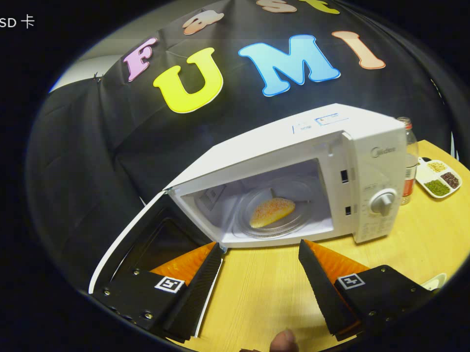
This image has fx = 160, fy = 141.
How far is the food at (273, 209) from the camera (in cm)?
41.9
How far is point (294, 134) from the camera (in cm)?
22.5
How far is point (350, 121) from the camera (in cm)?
18.0
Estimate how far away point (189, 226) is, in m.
0.306
